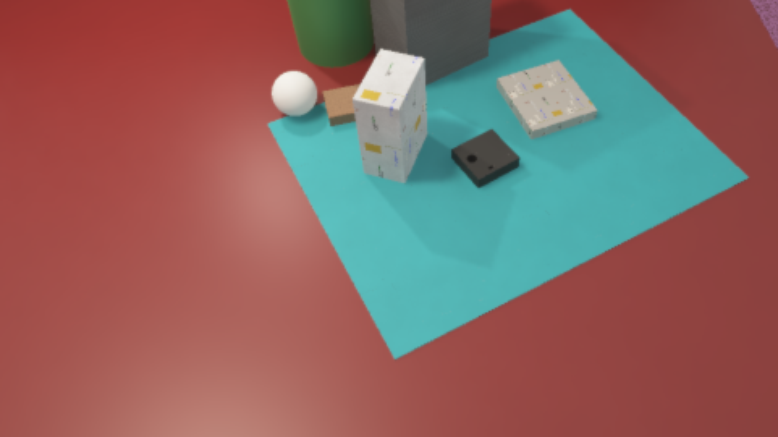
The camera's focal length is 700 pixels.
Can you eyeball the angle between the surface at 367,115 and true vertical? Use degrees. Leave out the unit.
0
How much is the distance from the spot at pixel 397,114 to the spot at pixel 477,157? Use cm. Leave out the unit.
16
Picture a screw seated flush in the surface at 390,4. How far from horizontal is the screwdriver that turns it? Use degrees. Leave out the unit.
0
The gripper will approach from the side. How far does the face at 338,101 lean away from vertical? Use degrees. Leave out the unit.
90
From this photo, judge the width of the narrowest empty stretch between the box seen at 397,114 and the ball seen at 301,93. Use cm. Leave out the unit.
11
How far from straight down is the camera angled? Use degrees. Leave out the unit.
36
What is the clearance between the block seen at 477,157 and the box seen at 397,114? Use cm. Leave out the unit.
5
